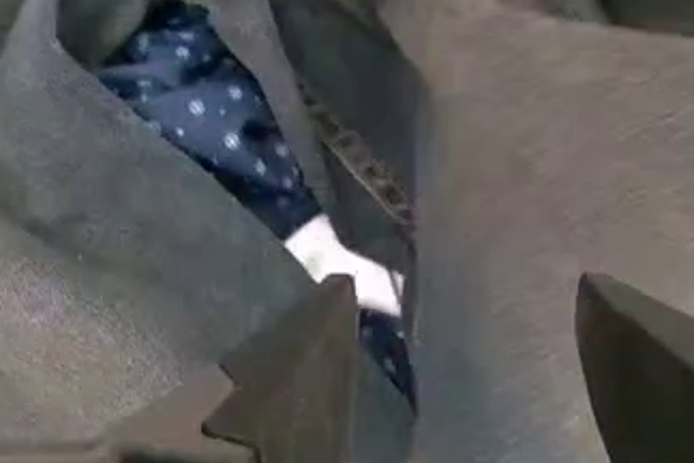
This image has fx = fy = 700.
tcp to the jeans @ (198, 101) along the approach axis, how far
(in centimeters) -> approximately 13 centimeters
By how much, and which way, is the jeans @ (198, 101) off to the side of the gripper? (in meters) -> left by 0.08 meters
